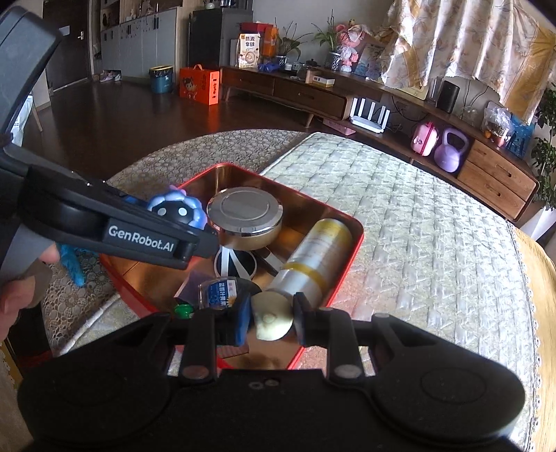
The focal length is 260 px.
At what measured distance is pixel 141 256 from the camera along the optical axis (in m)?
0.093

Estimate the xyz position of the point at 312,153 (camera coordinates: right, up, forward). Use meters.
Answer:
(0.072, 0.153, 0.451)

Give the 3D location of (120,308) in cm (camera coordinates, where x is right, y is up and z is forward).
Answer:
(-14.6, -6.9, 21.1)

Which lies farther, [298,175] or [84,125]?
[84,125]

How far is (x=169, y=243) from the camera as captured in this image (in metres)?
0.103

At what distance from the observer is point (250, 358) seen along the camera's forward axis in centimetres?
19.5

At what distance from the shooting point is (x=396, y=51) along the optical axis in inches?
46.44

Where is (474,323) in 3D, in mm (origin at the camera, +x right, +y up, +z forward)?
(251, -107, 235)

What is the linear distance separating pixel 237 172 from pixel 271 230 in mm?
93

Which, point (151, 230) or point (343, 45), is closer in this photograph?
point (151, 230)

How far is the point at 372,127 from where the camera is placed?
1518mm

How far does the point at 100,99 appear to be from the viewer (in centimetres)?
226.0

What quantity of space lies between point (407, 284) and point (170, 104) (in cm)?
239.9

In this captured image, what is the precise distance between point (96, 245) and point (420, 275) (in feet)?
1.063

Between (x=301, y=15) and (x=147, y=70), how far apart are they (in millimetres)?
2002

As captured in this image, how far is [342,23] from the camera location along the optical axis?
134.2 cm

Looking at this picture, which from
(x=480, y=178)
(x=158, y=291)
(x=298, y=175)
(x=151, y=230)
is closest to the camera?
(x=151, y=230)

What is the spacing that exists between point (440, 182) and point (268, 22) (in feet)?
6.990

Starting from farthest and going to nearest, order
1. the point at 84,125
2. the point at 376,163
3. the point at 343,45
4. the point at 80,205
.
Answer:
the point at 84,125
the point at 343,45
the point at 376,163
the point at 80,205

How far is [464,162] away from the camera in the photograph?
117.7cm

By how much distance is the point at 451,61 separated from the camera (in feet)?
3.262

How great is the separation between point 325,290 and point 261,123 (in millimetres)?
1756

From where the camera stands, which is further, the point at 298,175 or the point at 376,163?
the point at 376,163
